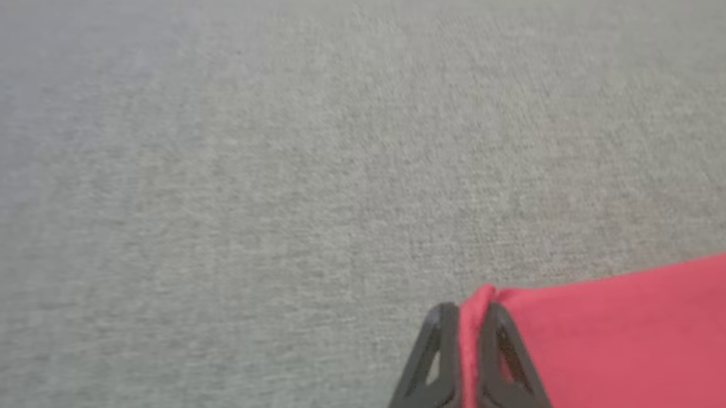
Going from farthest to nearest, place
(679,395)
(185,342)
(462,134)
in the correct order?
(462,134)
(185,342)
(679,395)

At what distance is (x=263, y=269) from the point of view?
0.417ft

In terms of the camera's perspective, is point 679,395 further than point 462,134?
No

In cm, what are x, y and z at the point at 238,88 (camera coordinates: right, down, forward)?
(-3.8, -3.6, 17.9)

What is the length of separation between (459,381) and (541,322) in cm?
3.7

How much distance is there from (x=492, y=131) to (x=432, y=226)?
0.042 m

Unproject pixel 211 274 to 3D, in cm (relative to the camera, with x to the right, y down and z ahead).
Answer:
(-3.5, 1.7, 12.8)

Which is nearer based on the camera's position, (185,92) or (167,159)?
(167,159)

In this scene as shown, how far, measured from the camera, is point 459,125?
0.157 m

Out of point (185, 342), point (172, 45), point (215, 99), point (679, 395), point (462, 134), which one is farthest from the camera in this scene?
point (172, 45)

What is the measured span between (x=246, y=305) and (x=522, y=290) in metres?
0.063

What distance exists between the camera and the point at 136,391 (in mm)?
110

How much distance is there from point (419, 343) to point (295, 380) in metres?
0.033

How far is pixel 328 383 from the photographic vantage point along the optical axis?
10.5 centimetres

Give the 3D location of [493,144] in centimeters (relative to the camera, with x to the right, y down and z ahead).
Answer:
(3.8, -1.8, 15.0)

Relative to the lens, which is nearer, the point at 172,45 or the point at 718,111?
the point at 718,111

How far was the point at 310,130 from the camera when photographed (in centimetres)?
16.1

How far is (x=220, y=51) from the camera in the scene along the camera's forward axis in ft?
0.646

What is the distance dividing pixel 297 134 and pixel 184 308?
2.43 inches

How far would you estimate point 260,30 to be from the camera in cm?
20.8

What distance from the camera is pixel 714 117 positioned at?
0.499 ft

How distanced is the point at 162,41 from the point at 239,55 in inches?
1.20

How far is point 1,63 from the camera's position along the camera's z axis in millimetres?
203
